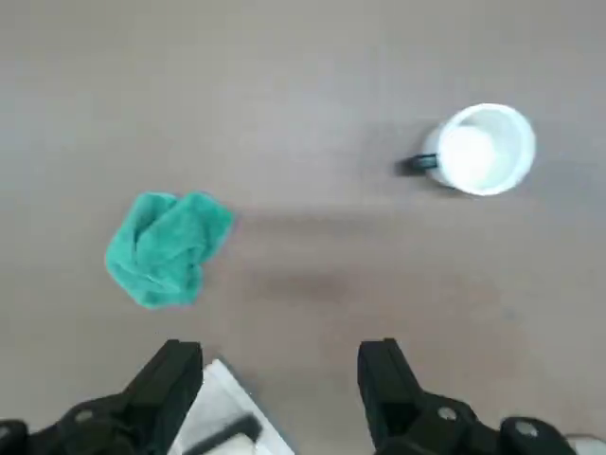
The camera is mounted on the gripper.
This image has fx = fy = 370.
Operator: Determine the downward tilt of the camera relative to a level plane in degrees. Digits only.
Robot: 80
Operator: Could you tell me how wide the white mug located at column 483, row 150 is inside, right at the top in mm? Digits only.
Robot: 86
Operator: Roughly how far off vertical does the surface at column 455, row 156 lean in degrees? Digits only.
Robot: 87
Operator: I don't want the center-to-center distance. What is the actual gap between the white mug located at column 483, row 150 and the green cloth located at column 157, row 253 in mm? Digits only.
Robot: 231
